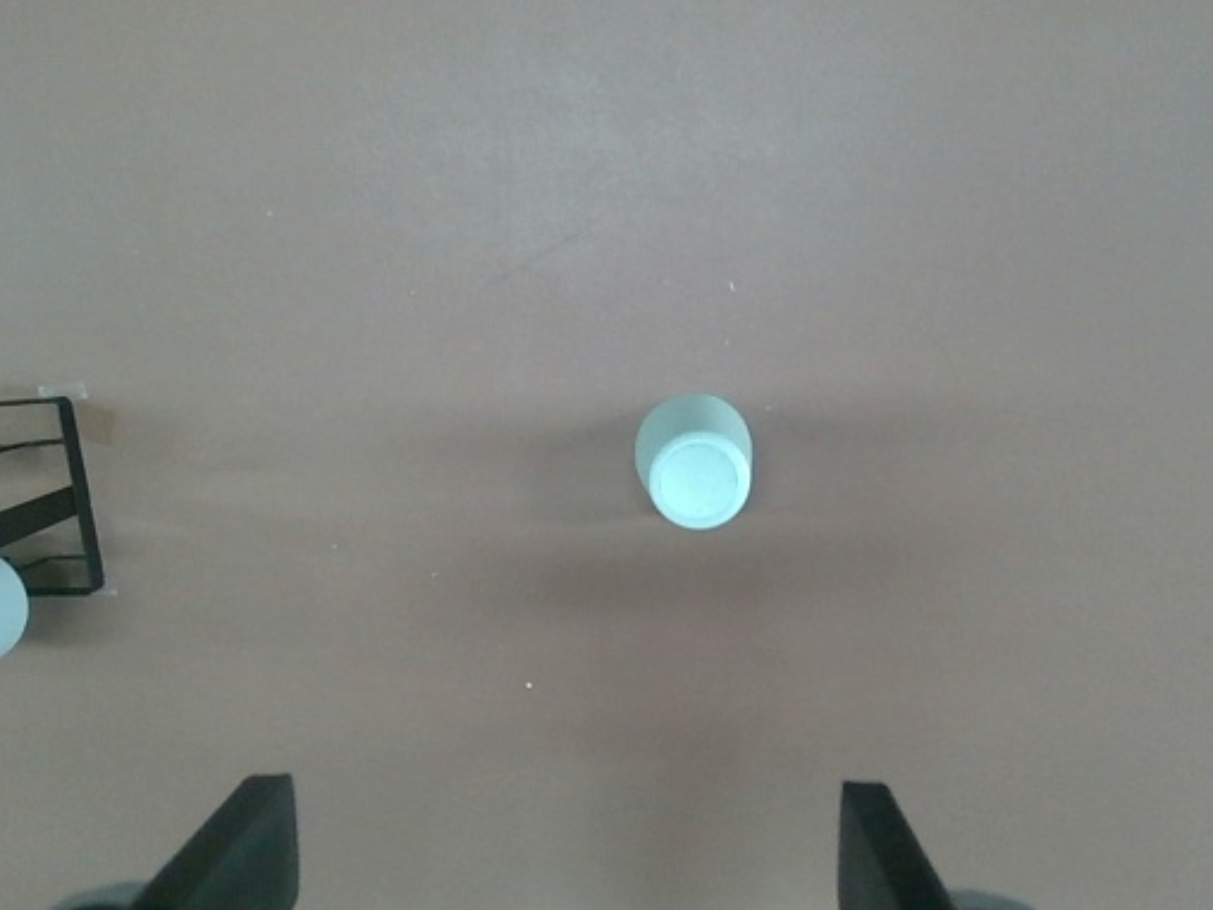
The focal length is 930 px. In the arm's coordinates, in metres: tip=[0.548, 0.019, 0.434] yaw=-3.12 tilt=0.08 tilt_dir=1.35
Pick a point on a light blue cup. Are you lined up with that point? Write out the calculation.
Light blue cup: pixel (693, 452)
Spot straight below the gripper: (627, 431)
Offset right in the image ≈ 0.038 m
Offset up in the image ≈ 0.002 m
Image right, in the arm's axes = (cos(yaw), sin(yaw)) = (cos(-3.12), sin(-3.12)) = (-1.000, -0.022)
Image up, in the arm's axes = (-sin(yaw), cos(yaw)) = (0.022, -1.000)
Move = offset right × image right + offset up × image up = 0.038 × (-1.000, -0.022) + 0.002 × (0.022, -1.000) = (-0.038, -0.003) m
Target = tip + move = (0.548, 0.019) + (-0.038, -0.003) = (0.510, 0.016) m
Length of the move = √((-0.038)² + (-0.003)²) = 0.038 m
Lined up (within 0.02 m)? 0.038 ≥ 0.02, so no
